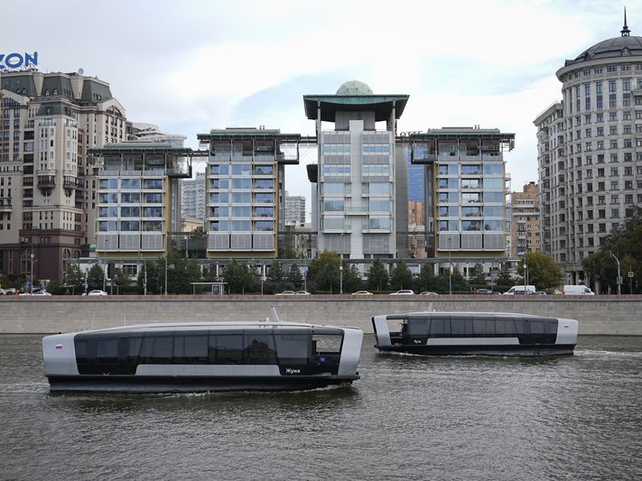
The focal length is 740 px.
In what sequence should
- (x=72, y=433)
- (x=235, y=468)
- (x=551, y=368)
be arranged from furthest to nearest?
1. (x=551, y=368)
2. (x=72, y=433)
3. (x=235, y=468)

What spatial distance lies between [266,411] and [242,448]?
673 centimetres

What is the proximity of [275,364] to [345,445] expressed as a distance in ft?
36.5

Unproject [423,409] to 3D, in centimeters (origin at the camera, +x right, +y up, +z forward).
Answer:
(491, -813, 3559)

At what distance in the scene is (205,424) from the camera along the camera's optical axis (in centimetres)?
3266

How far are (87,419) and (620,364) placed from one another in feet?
119

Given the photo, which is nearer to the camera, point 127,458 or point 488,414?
point 127,458

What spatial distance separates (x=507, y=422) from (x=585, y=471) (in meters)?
7.32

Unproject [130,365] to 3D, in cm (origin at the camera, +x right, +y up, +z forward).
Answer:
(-1018, -666, 3935)

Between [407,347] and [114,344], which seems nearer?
[114,344]

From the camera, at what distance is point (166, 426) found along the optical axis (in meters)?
32.3

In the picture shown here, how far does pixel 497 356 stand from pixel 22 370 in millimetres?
34458

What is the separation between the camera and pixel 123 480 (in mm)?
24502

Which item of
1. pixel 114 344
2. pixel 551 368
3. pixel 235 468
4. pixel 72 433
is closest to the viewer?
pixel 235 468

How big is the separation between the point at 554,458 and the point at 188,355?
65.7 ft

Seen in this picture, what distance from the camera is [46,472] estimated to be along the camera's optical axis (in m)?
25.4

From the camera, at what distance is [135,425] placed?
32531 millimetres

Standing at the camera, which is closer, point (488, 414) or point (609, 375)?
point (488, 414)

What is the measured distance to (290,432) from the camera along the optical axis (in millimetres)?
31064

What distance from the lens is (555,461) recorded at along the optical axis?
88.3 ft

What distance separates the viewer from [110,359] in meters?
39.4

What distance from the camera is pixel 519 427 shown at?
32133 mm

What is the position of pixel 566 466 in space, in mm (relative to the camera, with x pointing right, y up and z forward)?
(8719, -8019, 26337)
